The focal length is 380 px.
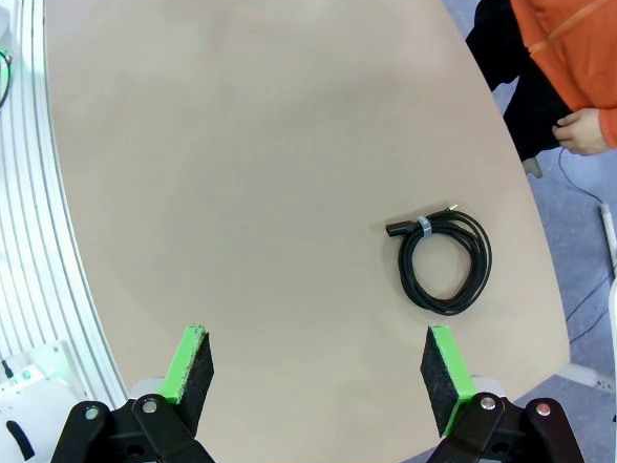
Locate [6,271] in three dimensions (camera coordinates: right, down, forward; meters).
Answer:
(-0.539, 0.066, 0.533)

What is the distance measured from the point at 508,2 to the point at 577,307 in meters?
1.388

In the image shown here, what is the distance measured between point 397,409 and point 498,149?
0.377m

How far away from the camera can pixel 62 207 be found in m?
0.555

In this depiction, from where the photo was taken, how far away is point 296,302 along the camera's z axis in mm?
438

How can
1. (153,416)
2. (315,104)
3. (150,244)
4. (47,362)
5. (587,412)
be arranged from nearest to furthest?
(153,416) → (150,244) → (315,104) → (47,362) → (587,412)

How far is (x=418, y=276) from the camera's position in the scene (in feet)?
1.500

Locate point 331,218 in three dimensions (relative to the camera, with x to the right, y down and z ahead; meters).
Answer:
(0.027, -0.015, 0.452)

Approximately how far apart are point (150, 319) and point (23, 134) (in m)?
0.469

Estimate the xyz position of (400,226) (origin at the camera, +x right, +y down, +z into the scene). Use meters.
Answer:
(0.110, -0.007, 0.451)

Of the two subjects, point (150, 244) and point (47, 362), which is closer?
point (150, 244)

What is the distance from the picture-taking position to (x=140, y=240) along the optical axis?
0.426 metres

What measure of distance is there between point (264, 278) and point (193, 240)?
94 millimetres

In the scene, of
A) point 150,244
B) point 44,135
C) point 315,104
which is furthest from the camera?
point 44,135

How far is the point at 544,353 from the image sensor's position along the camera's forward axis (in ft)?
1.536

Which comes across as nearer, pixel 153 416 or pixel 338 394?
pixel 153 416

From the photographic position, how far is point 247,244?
439 mm

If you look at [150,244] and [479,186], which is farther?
[479,186]

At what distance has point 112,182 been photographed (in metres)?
0.429

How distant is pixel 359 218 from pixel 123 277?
0.958ft

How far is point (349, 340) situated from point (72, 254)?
0.460m

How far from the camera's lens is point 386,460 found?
43.0 centimetres

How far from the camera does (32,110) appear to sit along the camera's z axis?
565 mm
